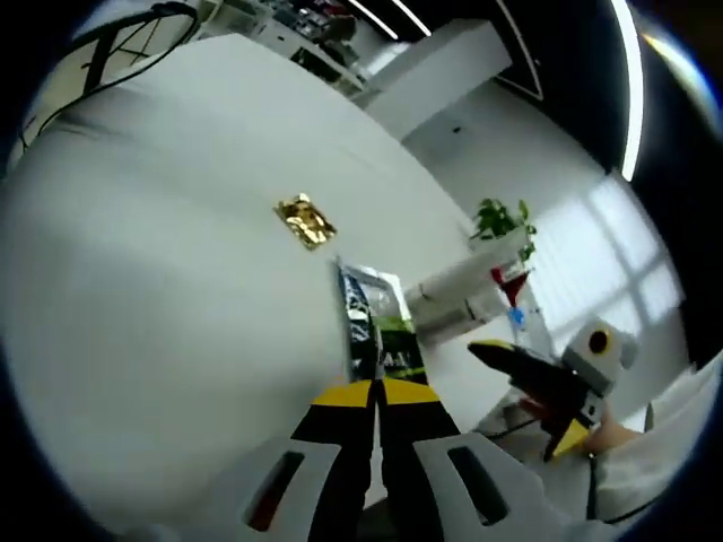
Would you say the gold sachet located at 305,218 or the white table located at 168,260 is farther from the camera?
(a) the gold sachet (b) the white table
a
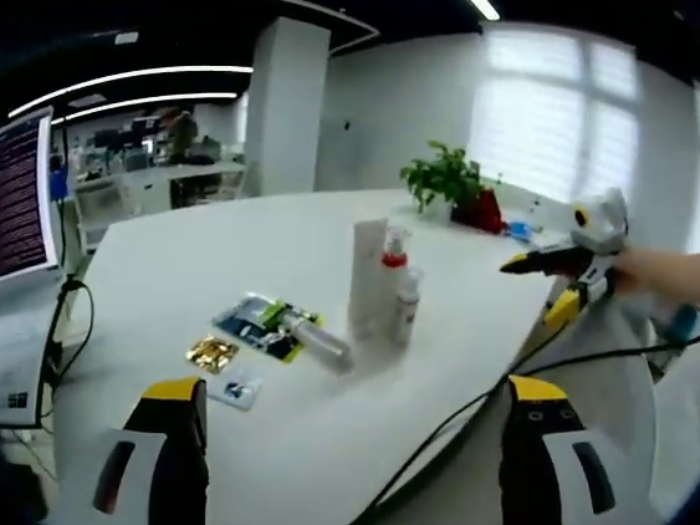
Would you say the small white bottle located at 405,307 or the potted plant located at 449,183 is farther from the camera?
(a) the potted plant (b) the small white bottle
a
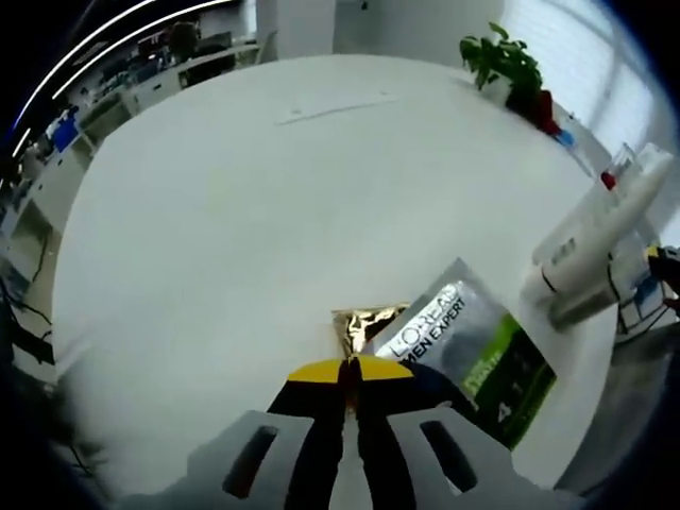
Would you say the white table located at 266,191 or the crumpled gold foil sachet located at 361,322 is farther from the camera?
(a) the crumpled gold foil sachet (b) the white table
b
